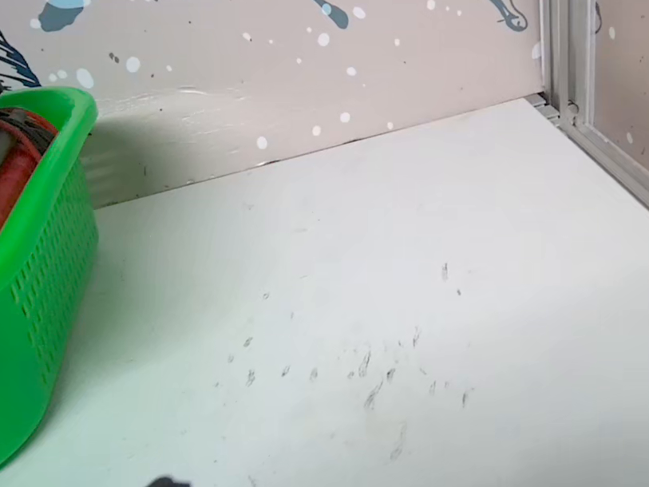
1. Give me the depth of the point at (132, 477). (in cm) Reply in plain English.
The z-distance from the camera to the point at (132, 477) is 27.2 cm.
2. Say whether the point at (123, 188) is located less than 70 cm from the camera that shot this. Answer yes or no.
yes
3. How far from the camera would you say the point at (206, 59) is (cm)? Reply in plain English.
The depth of the point at (206, 59) is 49.5 cm.
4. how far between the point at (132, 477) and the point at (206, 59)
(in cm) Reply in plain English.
The point at (206, 59) lies at a distance from the point at (132, 477) of about 33.3 cm.
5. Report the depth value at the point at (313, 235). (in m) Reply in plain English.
From the viewpoint of this photo, the point at (313, 235) is 0.383 m away.
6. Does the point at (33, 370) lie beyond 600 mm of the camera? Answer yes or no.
no
